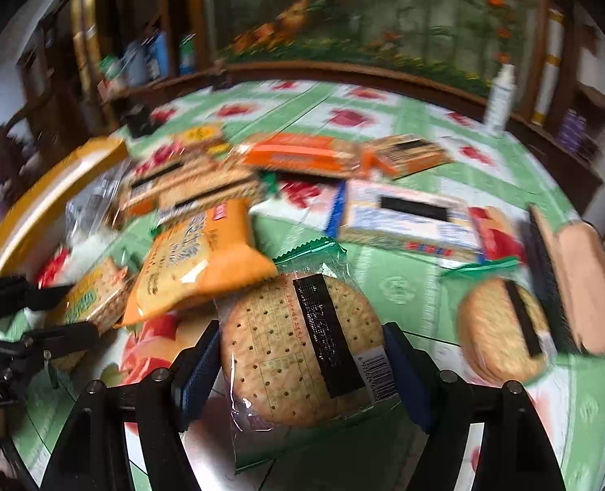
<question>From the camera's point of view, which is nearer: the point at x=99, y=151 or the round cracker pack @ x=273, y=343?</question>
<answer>round cracker pack @ x=273, y=343</answer>
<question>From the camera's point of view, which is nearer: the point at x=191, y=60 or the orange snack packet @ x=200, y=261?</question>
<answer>orange snack packet @ x=200, y=261</answer>
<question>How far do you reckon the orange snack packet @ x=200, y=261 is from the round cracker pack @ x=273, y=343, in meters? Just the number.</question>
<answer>0.052</answer>
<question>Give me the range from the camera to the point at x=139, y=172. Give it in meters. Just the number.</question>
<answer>0.264</answer>
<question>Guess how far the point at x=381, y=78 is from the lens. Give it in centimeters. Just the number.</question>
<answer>94.2</answer>
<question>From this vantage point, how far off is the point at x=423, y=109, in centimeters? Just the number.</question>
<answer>42.3</answer>
